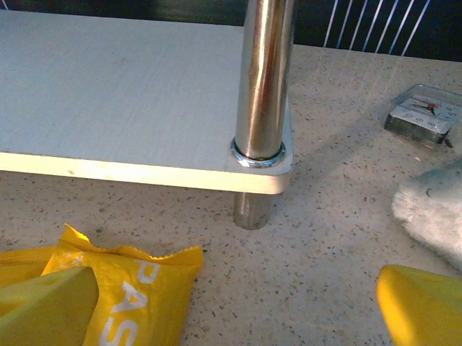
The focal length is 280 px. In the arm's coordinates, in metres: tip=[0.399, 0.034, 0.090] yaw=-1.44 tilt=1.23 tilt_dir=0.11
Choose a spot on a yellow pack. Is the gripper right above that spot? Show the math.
Yellow pack: at (145, 290)
Where the gripper would land: (227, 344)
Offset right in the picture ≈ -0.042 m
Offset up in the picture ≈ 0.019 m
Picture right, in the arm's axes = (cos(yaw), sin(yaw)) = (cos(-1.44), sin(-1.44)) = (0.130, -0.991)
Picture up, in the arm's axes = (-sin(yaw), cos(yaw)) = (0.991, 0.130)
Move = offset right × picture right + offset up × picture up = -0.042 × (0.130, -0.991) + 0.019 × (0.991, 0.130) = (0.013, 0.044) m
Target = tip + move = (0.399, 0.034) + (0.013, 0.044) = (0.412, 0.078) m
Distance to move = √(0.013² + 0.044²) = 0.046 m
Lined up (within 0.02 m)? 0.046 ≥ 0.02, so no
